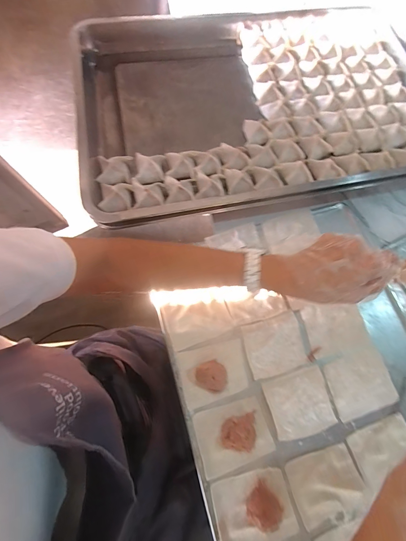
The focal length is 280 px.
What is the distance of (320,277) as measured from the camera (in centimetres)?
28.5

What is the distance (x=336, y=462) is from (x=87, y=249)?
38.1 cm

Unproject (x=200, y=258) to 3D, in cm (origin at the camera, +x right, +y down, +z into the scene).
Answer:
(-0.1, -1.4, 32.5)

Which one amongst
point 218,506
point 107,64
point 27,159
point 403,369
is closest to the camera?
point 218,506

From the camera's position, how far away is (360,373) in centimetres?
36.6

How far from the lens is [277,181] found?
404mm

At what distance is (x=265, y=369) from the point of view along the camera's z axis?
37.5cm

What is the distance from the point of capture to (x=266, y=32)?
50.5 centimetres

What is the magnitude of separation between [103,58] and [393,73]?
52.4 cm

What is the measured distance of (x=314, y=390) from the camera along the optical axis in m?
0.367

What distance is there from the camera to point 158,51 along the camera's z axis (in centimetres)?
50.6

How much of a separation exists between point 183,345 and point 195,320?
0.118ft

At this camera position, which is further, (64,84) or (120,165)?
(64,84)

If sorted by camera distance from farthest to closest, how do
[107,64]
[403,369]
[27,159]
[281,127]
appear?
[27,159]
[107,64]
[281,127]
[403,369]

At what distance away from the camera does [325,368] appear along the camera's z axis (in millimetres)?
374

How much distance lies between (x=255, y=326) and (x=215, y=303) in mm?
65

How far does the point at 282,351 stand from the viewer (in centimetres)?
38.0

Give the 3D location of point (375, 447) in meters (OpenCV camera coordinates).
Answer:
(0.214, 0.217, 0.345)

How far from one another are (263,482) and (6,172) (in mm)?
905

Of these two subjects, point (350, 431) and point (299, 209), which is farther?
point (299, 209)

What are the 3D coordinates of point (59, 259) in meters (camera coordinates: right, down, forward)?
(-0.122, -0.010, 0.256)

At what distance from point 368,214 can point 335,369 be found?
0.840 feet

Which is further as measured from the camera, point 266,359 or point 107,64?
point 107,64
